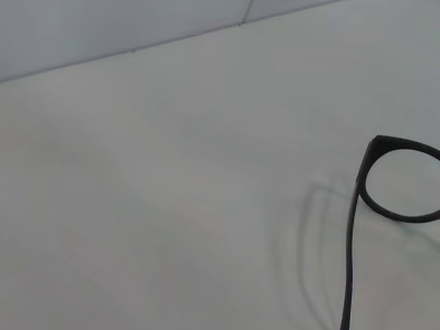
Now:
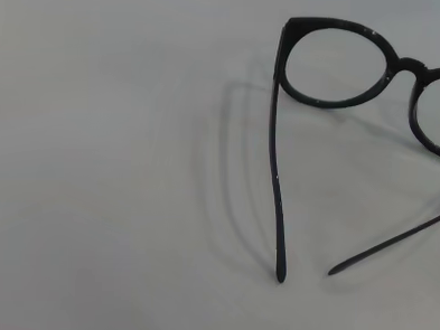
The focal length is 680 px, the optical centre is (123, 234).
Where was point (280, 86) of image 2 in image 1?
[359, 194]
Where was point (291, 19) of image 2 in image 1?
[377, 136]
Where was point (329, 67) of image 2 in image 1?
[404, 189]
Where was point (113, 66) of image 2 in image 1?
[215, 152]
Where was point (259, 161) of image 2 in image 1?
[333, 250]
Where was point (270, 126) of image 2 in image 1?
[346, 225]
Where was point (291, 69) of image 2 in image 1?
[369, 184]
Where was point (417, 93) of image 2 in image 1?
out of view
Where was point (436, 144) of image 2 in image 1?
out of view
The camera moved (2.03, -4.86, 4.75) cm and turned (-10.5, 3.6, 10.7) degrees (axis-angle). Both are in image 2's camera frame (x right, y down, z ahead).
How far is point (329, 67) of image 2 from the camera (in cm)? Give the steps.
Same point in image 1: (404, 189)
Lens distortion: small
Corrected for the turn = (404, 189) rotated by (10.5, -3.6, -10.7) degrees = (339, 15)
Parallax in y = 15 - 67 = -52 px
Pixels from centre = 15 - 234 = -219 px
Depth = (focal length * move down - pixels from centre * move ahead) / parallax = (680 * (-4.86) - (-219) * 4.75) / (-52) = (-3304.8 - (-1040.25)) / (-52) = -2264.55 / (-52) = 43.5 cm
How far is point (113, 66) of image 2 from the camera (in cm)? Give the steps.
Same point in image 1: (215, 152)
Lens distortion: small
Corrected for the turn = (215, 152) rotated by (10.5, -3.6, -10.7) degrees = (146, 10)
Parallax in y = 10 - 66 = -56 px
Pixels from centre = 10 - 234 = -224 px
Depth = (focal length * move down - pixels from centre * move ahead) / parallax = (680 * (-4.86) - (-224) * 4.75) / (-56) = (-3304.8 - (-1064)) / (-56) = -2240.8 / (-56) = 40.0 cm
